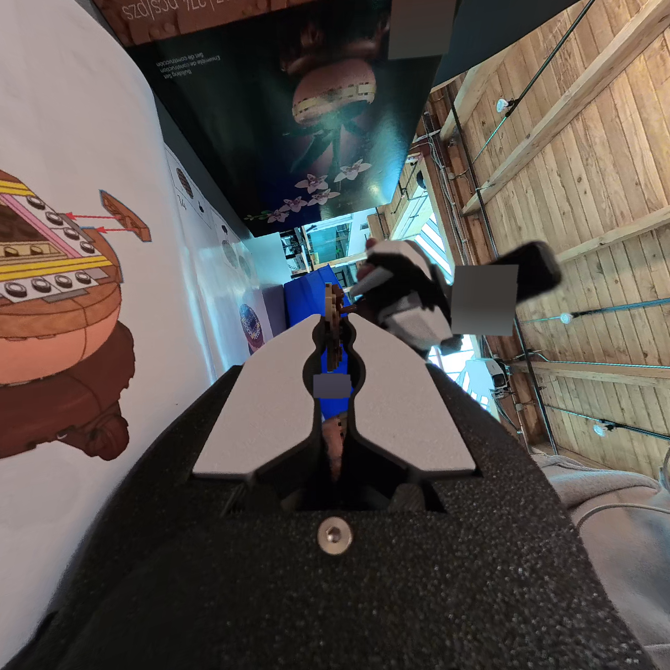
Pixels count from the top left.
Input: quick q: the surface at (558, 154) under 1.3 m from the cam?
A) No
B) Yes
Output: A
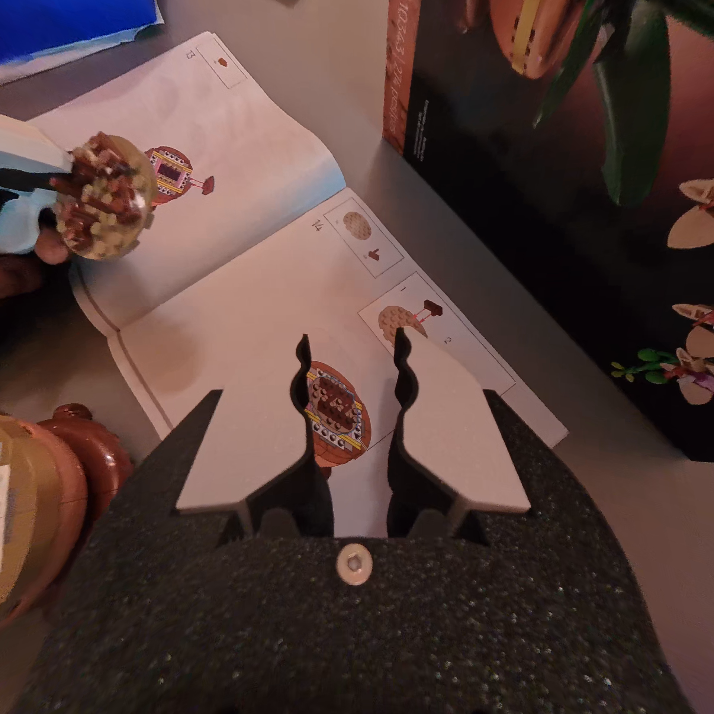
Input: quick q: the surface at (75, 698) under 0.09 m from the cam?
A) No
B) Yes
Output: B
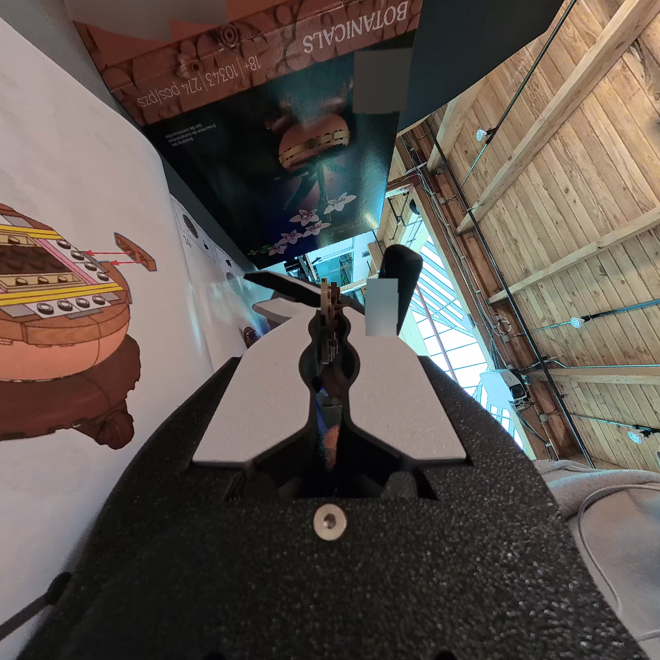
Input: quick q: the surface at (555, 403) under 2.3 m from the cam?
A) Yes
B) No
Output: B
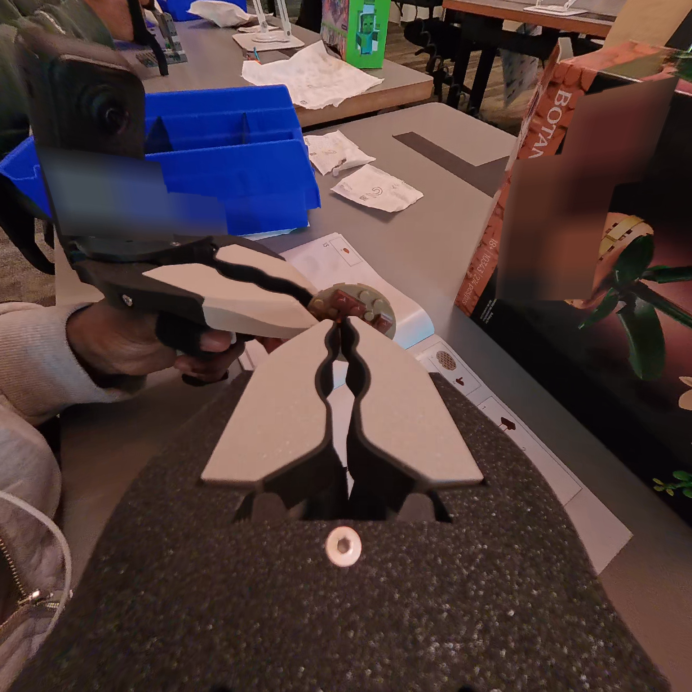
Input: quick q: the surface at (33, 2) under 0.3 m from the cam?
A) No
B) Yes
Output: A
